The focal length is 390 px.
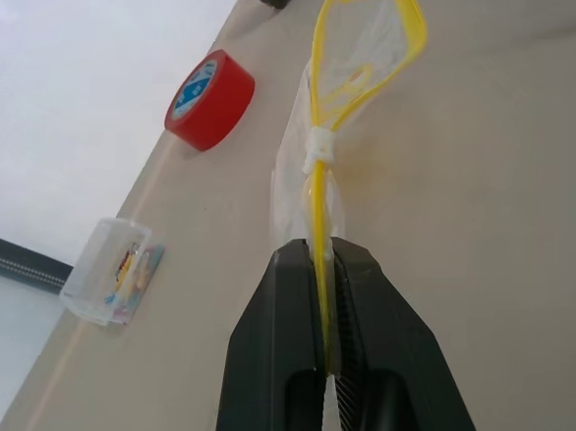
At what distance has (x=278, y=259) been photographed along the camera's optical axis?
0.258 feet

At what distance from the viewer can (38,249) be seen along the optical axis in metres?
0.721

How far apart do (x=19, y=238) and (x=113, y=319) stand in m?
0.489

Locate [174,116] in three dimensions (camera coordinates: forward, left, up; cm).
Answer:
(43.2, 12.7, 11.2)

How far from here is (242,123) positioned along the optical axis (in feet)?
1.309

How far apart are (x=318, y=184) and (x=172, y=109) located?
41.3 centimetres

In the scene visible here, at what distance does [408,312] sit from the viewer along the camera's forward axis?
68mm

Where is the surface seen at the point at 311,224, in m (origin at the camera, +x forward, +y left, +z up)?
(0.089, -0.005, -0.002)

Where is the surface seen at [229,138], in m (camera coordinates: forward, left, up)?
(0.404, 0.061, 0.080)

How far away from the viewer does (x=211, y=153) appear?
41.9 cm

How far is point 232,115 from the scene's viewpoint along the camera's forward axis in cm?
40.5

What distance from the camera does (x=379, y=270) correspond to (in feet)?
0.249

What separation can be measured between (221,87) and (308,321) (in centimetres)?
36.9

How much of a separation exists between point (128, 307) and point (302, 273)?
0.332 metres

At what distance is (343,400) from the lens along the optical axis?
7.1 cm

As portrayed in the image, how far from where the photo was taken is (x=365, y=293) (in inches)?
2.77
